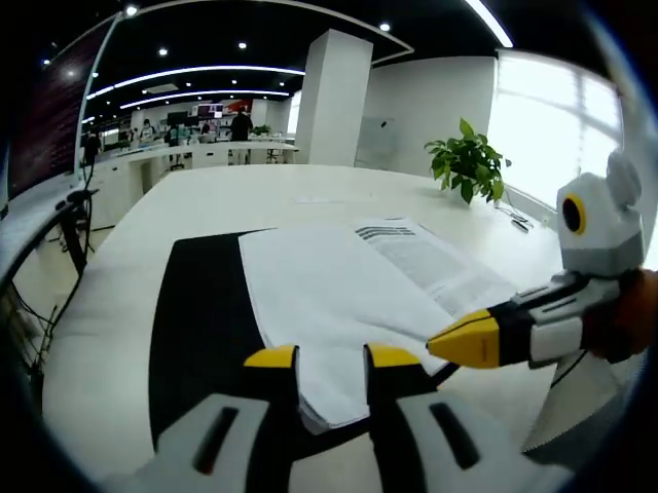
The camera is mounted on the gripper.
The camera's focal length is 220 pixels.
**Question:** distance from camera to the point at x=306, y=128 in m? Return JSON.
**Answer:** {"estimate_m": 2.59}

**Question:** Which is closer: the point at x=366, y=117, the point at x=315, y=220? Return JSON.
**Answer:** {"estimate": "point at x=315, y=220"}

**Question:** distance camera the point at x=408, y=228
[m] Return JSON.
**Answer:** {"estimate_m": 0.42}

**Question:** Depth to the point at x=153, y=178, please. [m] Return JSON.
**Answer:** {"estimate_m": 2.17}

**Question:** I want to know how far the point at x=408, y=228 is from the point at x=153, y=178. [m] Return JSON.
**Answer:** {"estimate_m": 3.31}

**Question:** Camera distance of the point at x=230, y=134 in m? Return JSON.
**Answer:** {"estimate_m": 3.73}

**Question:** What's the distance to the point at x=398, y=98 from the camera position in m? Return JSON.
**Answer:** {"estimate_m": 2.75}

